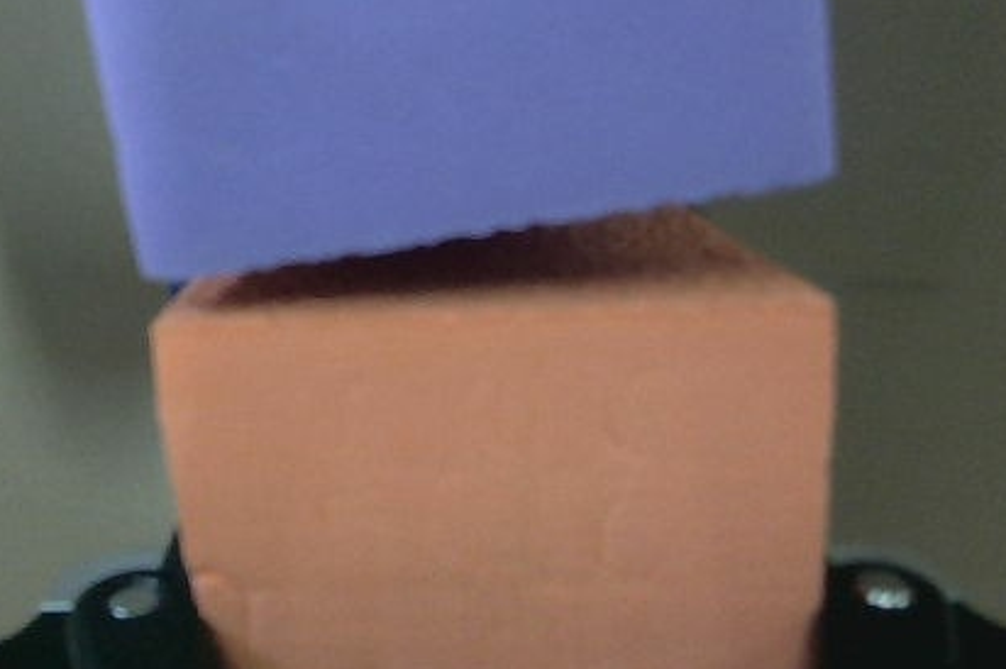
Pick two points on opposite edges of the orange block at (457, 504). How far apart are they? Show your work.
Real span: about 5.6 cm
Endpoints: (179, 504), (826, 504)
Span in the image = 826 - 179 = 647 px
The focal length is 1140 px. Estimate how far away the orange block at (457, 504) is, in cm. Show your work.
Depth = focal length * real span / span in the image = 1140 * 5.6 / 647 = 9.9 cm
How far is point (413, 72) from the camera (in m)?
0.091
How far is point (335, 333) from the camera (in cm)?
9.5
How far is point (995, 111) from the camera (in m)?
0.154
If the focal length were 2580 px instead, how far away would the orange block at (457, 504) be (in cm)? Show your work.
Depth = focal length * real span / span in the image = 2580 * 5.6 / 647 = 22.3 cm
